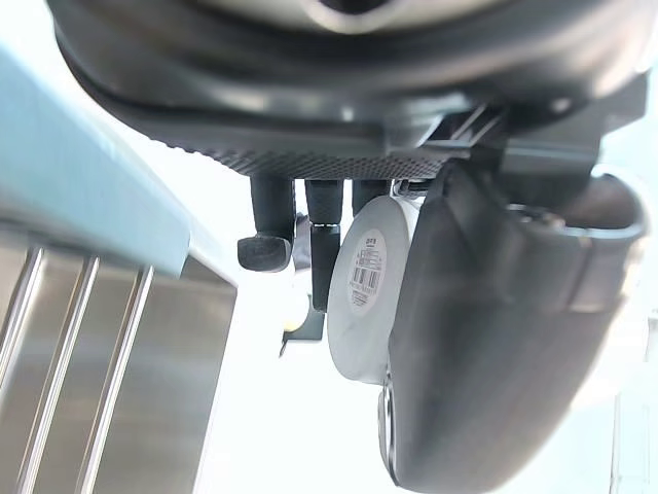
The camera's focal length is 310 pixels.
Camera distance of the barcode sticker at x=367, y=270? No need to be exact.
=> 9 cm
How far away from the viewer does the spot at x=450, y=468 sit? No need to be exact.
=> 6 cm
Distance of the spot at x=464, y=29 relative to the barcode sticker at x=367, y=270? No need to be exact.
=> 6 cm
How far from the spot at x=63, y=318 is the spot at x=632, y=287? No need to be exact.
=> 18 cm
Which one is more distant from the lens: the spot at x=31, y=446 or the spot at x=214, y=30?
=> The spot at x=31, y=446
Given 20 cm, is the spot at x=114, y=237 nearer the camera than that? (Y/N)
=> Y
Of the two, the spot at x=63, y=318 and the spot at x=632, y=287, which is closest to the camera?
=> The spot at x=632, y=287
